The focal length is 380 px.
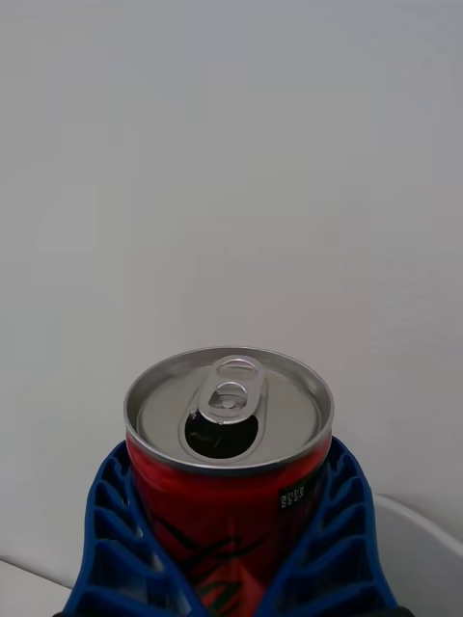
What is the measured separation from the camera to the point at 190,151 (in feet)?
0.674

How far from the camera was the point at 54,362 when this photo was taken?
0.968 ft

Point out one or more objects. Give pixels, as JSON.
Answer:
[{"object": "red can", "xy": [230, 453]}]

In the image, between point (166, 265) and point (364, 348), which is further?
point (166, 265)

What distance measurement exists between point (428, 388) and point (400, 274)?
0.065 m

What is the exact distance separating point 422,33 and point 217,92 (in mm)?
93

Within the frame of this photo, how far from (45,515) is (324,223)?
38.6 centimetres

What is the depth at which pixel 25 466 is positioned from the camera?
35.2 cm

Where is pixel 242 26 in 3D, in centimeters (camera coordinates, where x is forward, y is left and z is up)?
(17.7, -0.6, 13.4)

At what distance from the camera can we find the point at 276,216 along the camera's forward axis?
0.200 m

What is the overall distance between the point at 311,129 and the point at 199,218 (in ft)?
0.246

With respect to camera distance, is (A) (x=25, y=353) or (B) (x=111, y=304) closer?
(B) (x=111, y=304)

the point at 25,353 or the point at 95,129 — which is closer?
the point at 95,129

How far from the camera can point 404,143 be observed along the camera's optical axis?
168mm

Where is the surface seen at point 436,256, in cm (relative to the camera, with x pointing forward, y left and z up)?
(17.9, -9.8, 2.5)

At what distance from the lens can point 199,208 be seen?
0.702 ft

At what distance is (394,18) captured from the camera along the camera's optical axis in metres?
0.157

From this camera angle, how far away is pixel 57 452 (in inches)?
12.99
